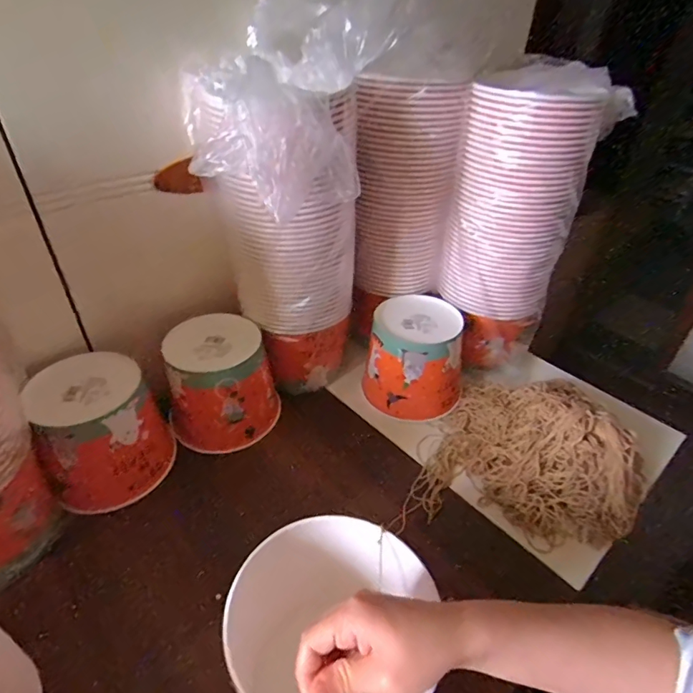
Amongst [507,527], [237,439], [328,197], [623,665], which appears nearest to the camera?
[623,665]

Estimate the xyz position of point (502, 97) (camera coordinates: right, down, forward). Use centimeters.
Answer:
(18.6, -29.6, 54.8)

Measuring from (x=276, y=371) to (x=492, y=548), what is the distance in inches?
15.20

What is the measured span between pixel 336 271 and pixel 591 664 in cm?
47.5

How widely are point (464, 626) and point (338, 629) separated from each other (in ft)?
0.274

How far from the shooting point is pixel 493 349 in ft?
2.433

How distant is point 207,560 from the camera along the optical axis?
23.31 inches

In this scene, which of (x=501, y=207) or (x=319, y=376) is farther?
(x=319, y=376)

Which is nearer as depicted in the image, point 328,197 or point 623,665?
point 623,665

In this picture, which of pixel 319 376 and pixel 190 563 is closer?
pixel 190 563

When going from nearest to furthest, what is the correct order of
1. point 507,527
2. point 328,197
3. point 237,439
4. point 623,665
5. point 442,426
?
point 623,665
point 328,197
point 507,527
point 237,439
point 442,426

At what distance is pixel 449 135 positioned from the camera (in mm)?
604

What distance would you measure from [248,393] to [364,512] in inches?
8.77

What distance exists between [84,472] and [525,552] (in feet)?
1.752

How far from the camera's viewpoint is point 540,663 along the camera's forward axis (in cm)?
32.0

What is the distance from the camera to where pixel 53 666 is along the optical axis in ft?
1.479

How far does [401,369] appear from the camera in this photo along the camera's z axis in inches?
26.14

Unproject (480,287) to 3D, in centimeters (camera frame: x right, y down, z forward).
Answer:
(19.9, -8.8, 68.1)

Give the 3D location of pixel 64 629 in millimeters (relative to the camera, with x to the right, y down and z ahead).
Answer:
(-291, 293, 475)

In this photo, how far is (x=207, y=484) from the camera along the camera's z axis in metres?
0.630

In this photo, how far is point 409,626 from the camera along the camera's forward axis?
11.64 inches

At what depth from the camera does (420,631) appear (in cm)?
29.5

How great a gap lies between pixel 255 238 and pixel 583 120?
41.6 centimetres
